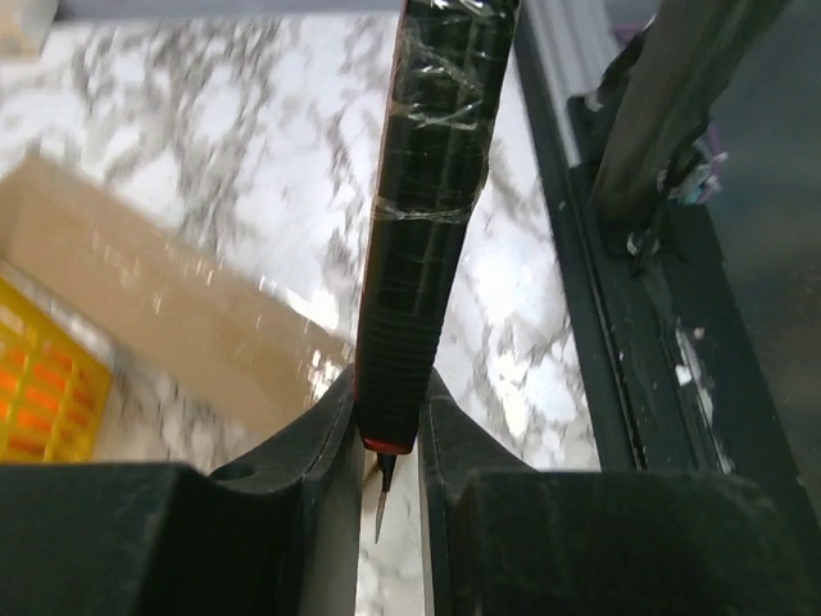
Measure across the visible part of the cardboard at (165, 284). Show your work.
True size ≈ 5.8 cm
Opposite edges: (125, 347), (189, 248)
Size in pixels = √((189 − 125)² + (347 − 248)²) = 118 px
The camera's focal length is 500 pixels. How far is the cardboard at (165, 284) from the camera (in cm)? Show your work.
Distance = focal length × true size / size in pixels = 500 × 5.8 / 118 = 24.6 cm
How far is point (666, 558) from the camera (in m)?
0.03
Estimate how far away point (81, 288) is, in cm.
25.1
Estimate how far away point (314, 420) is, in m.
0.10
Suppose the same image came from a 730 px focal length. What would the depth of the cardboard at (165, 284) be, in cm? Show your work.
Distance = focal length × true size / size in pixels = 730 × 5.8 / 118 = 35.9 cm
